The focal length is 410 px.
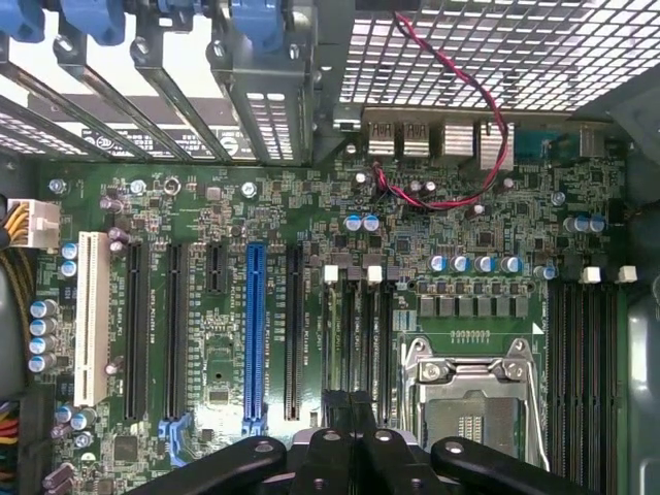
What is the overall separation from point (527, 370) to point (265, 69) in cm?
20.2

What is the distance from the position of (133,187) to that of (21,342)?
9.8 cm

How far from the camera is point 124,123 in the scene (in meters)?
0.16

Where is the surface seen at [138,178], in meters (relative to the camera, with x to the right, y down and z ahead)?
(-0.102, -0.039, 0.215)

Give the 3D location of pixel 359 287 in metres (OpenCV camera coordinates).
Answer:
(0.016, 0.018, 0.215)

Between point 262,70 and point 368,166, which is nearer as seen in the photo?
point 262,70

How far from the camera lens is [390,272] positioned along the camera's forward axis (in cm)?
20.1

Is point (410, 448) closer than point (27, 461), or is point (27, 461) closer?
point (410, 448)

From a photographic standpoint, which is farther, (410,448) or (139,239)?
(139,239)

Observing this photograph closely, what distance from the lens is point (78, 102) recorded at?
0.14 meters

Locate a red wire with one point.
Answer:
[502,130]

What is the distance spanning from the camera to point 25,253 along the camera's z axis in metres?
0.20

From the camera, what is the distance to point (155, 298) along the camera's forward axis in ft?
0.70

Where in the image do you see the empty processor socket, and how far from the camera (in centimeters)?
(469, 396), 21.7 centimeters

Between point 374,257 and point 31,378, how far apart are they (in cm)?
18.8

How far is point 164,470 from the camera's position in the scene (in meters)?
0.21

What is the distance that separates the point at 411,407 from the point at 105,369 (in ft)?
0.53

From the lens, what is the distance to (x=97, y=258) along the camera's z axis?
7.90 inches

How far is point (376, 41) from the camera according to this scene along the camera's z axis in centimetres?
13.0
